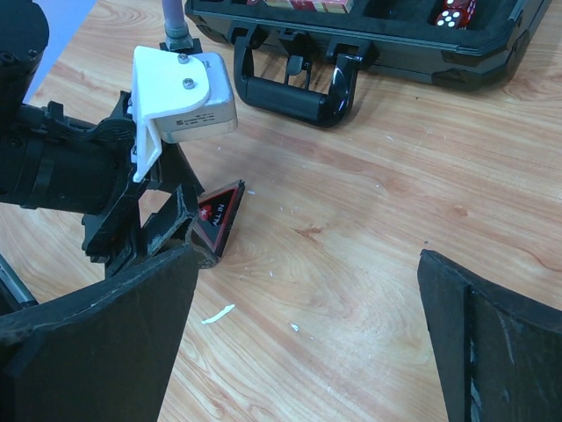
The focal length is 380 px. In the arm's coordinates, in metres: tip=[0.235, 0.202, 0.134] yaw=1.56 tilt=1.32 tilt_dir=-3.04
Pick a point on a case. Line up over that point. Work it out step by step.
Case: at (385, 40)
Going straight down, the gripper lands at: (388, 304)
Error right in the picture ≈ 0.027 m
Error up in the picture ≈ 0.168 m
Picture right, in the arm's axes = (cos(yaw), sin(yaw)) = (cos(1.56), sin(1.56)) = (0.011, 1.000)
Picture up, in the arm's axes = (-sin(yaw), cos(yaw)) = (-1.000, 0.011)
Move = error right × picture right + error up × picture up = 0.027 × (0.011, 1.000) + 0.168 × (-1.000, 0.011) = (-0.168, 0.029) m
Target = tip + move = (0.235, 0.202) + (-0.168, 0.029) = (0.067, 0.231) m
Length of the move = √((-0.168)² + 0.029²) = 0.170 m
Lined up before moving (within 0.02 m)? 0.170 ≥ 0.02, so no
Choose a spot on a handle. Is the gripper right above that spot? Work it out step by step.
Handle: at (318, 109)
Going straight down, the gripper lands at: (388, 304)
Error right in the picture ≈ -0.039 m
Error up in the picture ≈ 0.153 m
Picture right, in the arm's axes = (cos(yaw), sin(yaw)) = (cos(1.56), sin(1.56)) = (0.011, 1.000)
Picture up, in the arm's axes = (-sin(yaw), cos(yaw)) = (-1.000, 0.011)
Move = error right × picture right + error up × picture up = -0.039 × (0.011, 1.000) + 0.153 × (-1.000, 0.011) = (-0.153, -0.037) m
Target = tip + move = (0.235, 0.202) + (-0.153, -0.037) = (0.082, 0.165) m
Length of the move = √((-0.153)² + (-0.037)²) = 0.157 m
Lined up (within 0.02 m)? 0.157 ≥ 0.02, so no
